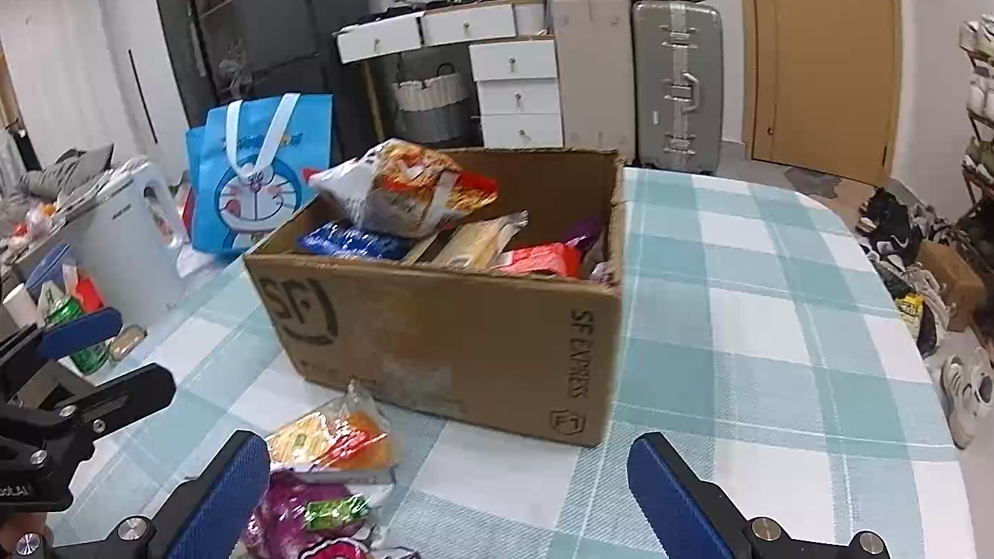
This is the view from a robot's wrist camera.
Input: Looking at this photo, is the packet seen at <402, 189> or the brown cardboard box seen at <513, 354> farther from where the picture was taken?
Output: The packet
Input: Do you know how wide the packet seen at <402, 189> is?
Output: Approx. 5.5cm
